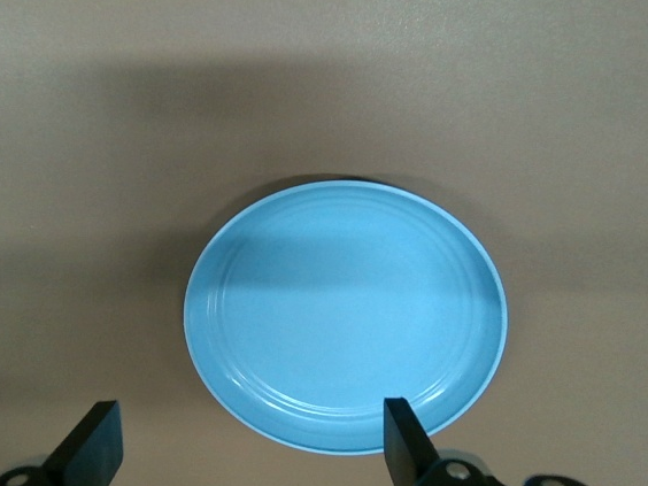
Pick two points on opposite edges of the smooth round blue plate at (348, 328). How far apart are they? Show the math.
Real size ≈ 19.2 cm
Opposite edges: (184, 317), (507, 317)
Size in pixels = 507 - 184 = 323 px
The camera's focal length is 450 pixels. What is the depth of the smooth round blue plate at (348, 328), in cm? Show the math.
Distance = focal length × real size / size in pixels = 450 × 19.2 / 323 = 26.7 cm
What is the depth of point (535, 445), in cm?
31.9
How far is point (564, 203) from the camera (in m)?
0.251
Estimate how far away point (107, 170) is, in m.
0.273
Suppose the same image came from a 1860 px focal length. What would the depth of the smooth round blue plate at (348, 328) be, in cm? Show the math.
Distance = focal length × real size / size in pixels = 1860 × 19.2 / 323 = 110.6 cm
